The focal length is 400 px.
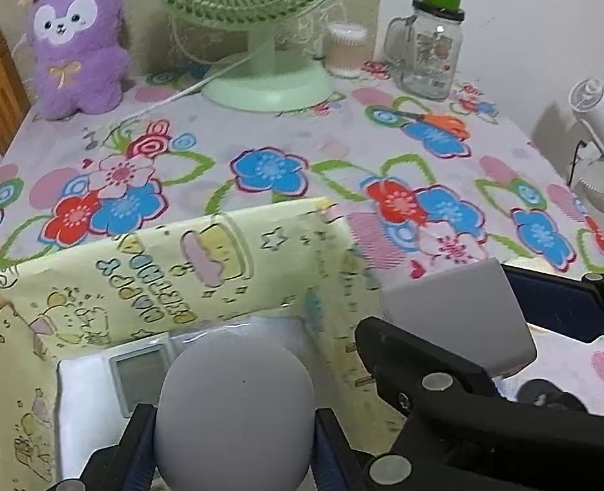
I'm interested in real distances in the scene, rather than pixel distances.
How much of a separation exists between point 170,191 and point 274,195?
0.311ft

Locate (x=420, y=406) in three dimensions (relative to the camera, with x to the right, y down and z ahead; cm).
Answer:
(2.6, 3.2, 7.6)

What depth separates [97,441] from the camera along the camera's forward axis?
188 millimetres

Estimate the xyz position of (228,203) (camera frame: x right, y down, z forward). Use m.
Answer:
(-0.063, -0.037, 0.339)

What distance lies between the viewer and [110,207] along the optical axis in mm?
330

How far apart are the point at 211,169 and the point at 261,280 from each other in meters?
0.187

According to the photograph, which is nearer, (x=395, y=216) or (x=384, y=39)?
(x=395, y=216)

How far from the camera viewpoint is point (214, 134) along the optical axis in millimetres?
414

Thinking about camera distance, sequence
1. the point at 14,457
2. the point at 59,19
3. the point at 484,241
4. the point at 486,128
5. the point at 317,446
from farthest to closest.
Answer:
the point at 486,128, the point at 59,19, the point at 484,241, the point at 14,457, the point at 317,446

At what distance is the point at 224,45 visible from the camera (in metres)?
0.540

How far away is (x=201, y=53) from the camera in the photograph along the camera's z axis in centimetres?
54.0

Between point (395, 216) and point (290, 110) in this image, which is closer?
point (395, 216)

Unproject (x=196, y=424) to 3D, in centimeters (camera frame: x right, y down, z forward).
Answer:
(-2.8, 4.8, 9.6)

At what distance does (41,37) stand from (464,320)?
53.5 cm

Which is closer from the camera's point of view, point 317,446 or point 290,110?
point 317,446

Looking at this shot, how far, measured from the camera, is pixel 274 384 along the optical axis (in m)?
0.108

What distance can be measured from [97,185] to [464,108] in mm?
489

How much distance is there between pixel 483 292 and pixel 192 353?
94 mm

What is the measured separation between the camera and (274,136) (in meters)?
0.416

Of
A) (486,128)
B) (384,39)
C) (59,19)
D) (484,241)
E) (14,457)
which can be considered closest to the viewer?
(14,457)

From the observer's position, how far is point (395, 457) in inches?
2.39

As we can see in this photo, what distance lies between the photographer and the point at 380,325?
11.4 centimetres

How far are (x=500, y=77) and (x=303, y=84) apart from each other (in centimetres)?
46.7
